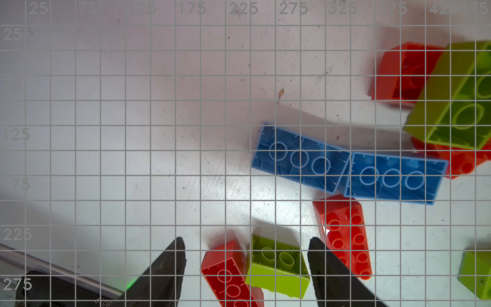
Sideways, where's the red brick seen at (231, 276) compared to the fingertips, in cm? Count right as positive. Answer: -1.3
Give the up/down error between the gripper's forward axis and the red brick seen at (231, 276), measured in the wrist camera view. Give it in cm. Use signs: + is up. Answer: -6.8
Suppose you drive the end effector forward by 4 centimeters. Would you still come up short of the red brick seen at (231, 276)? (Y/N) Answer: N
